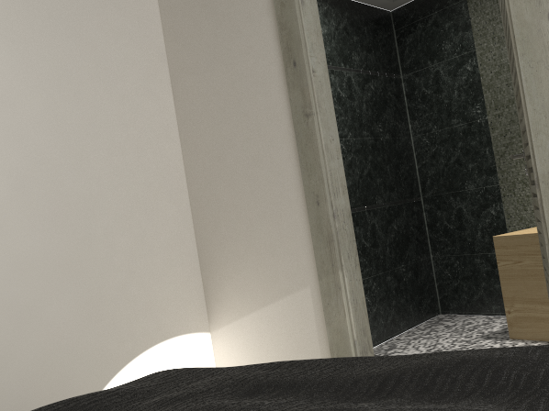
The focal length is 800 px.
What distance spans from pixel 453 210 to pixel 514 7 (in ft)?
12.6

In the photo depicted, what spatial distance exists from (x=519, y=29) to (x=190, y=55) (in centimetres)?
208

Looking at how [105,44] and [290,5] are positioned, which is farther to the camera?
[105,44]

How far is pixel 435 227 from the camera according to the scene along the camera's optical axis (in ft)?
23.2

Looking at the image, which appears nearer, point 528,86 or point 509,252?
point 528,86

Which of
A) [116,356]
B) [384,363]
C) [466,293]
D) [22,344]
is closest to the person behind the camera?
[384,363]

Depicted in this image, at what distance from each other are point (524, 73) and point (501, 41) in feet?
10.1

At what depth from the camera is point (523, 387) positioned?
4.12 ft

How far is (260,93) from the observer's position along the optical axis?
4236 mm

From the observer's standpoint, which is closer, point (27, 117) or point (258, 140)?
point (27, 117)

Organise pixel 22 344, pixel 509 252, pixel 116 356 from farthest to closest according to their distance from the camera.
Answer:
pixel 509 252 > pixel 116 356 > pixel 22 344

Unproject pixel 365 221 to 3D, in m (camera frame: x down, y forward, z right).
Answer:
(0.13, 6.32, 0.72)

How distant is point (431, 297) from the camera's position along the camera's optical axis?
7.06 metres

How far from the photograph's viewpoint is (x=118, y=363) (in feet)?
13.7

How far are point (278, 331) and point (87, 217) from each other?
3.70 feet

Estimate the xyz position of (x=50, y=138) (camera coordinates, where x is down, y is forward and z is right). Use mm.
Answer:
(-325, 4032, -1052)

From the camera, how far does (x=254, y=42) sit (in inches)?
166

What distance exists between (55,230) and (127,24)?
4.12ft

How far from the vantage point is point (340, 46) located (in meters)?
6.37

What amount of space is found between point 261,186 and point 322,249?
20.8 inches

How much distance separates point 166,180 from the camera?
462cm

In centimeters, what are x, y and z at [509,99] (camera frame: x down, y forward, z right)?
(-82, 602, 182)

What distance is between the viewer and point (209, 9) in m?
4.45
